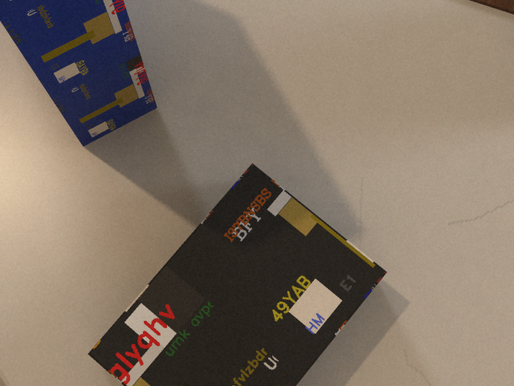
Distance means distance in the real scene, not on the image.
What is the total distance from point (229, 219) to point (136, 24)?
9.9 cm

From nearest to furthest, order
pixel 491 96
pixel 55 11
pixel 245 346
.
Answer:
1. pixel 55 11
2. pixel 245 346
3. pixel 491 96

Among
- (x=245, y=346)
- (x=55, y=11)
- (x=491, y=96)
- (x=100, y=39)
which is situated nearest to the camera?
(x=55, y=11)

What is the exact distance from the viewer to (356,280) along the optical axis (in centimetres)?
31.6

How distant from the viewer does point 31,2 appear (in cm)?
23.5

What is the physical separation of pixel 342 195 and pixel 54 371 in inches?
5.09

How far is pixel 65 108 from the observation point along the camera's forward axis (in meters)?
0.309

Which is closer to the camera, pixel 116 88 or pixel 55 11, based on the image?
pixel 55 11

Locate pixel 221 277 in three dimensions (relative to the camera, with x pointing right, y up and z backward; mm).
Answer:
(-13, -30, -316)

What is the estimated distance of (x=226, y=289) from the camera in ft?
1.033

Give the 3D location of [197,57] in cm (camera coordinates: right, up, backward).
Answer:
(-2.4, 5.5, -36.2)

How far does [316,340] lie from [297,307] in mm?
13

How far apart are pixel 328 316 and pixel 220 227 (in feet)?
0.164

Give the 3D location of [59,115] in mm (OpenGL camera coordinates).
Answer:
(-80, 31, -356)

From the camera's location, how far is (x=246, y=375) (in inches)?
12.13

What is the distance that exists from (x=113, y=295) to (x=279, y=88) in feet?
0.347

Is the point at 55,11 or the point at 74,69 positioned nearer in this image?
the point at 55,11

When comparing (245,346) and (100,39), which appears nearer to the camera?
(100,39)

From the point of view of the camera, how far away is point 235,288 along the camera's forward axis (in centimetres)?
31.5

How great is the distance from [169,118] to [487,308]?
0.145 meters

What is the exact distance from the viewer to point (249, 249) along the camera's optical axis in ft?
1.044

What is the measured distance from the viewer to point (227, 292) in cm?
31.5

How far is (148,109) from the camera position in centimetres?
35.3
